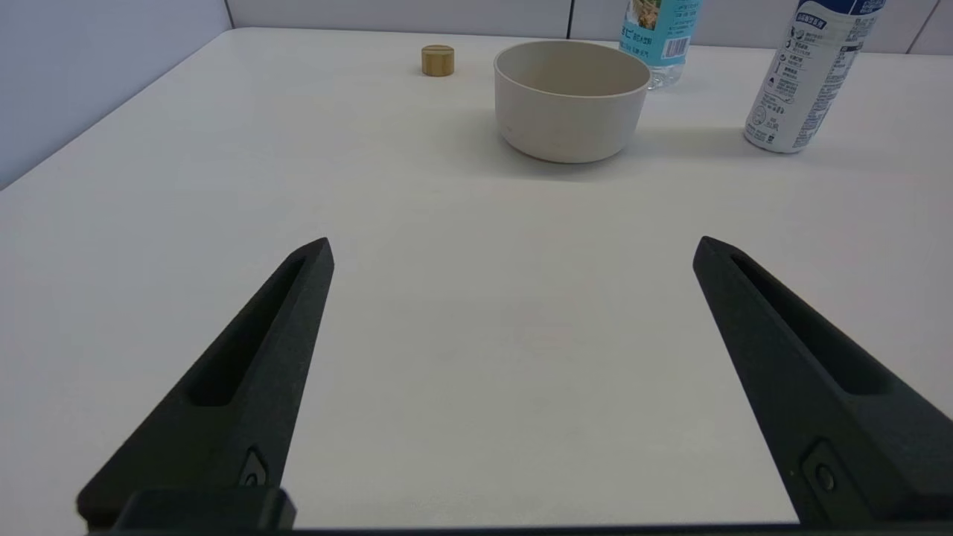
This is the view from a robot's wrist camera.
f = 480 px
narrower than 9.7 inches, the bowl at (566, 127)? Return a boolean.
true
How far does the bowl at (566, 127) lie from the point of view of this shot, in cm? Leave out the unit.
32.3
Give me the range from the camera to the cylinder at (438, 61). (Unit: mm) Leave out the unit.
463
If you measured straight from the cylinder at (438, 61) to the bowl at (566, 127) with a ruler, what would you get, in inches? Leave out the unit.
7.9
